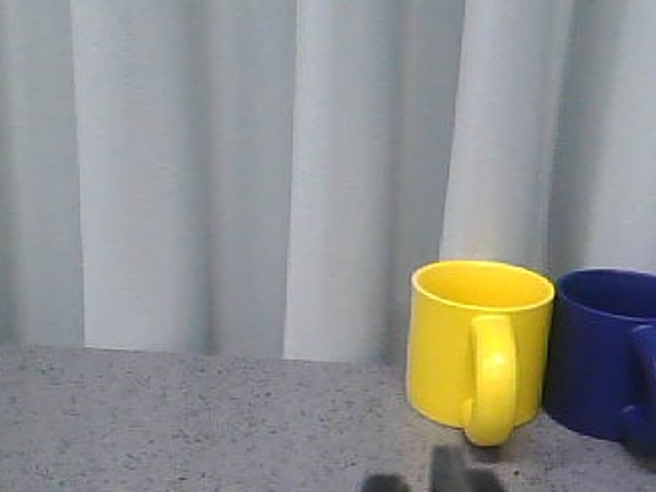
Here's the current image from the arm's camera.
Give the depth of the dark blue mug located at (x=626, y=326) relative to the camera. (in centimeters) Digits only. 56.9
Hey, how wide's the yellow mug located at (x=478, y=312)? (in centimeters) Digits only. 8.3
